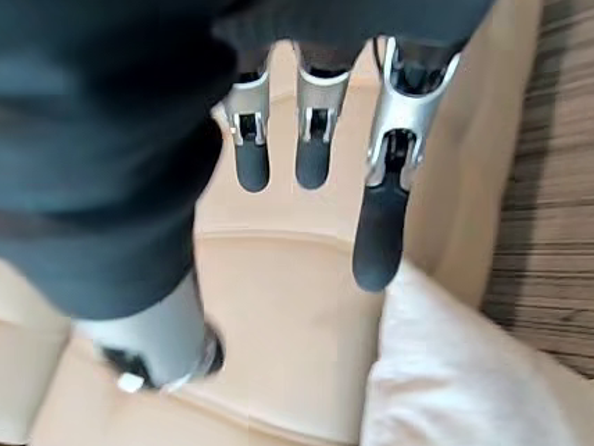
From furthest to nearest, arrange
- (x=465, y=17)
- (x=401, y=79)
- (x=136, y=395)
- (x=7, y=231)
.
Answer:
(x=136, y=395) → (x=401, y=79) → (x=465, y=17) → (x=7, y=231)

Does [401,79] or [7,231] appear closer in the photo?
[7,231]

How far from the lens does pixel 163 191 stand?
0.207 feet

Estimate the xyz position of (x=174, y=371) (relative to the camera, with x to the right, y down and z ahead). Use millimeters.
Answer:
(-30, 37, 102)

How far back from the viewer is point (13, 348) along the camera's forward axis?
2.446ft

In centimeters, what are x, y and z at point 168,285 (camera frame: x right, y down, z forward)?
(-2.5, 1.2, 8.3)

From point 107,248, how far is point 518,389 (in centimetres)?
36.5

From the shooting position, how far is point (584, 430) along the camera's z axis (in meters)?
0.366

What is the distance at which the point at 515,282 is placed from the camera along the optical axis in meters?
0.712

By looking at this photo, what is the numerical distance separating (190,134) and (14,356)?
89.3 cm

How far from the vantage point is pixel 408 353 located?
1.235 ft

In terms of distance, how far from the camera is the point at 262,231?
0.509 metres

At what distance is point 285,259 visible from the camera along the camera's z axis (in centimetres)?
47.9

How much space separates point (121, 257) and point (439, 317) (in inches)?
13.72

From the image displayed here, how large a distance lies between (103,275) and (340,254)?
1.329ft

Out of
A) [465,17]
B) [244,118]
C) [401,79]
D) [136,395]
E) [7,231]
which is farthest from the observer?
[136,395]

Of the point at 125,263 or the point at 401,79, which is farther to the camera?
the point at 401,79

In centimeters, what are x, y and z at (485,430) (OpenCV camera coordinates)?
(13.7, 15.3, 33.4)

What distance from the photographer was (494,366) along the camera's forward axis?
35.5 cm

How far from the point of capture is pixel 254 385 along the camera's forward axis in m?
0.428

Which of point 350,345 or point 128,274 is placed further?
point 350,345

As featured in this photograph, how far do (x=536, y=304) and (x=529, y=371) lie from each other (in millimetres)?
359

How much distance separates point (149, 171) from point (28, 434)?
0.901 m
